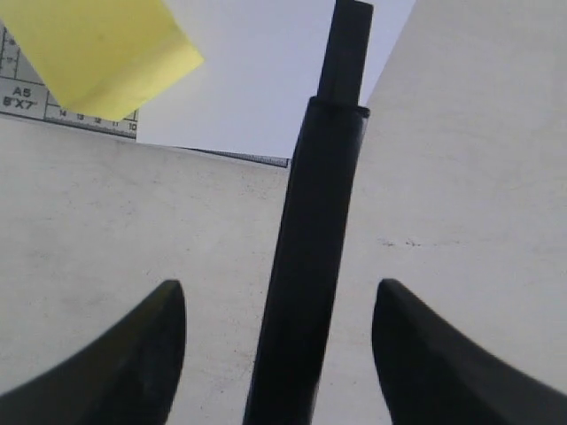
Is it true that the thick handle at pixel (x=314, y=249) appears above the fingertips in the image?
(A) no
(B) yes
(B)
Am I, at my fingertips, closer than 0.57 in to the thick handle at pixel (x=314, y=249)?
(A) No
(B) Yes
(A)
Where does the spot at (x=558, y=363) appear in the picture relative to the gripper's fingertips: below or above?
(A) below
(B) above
(A)
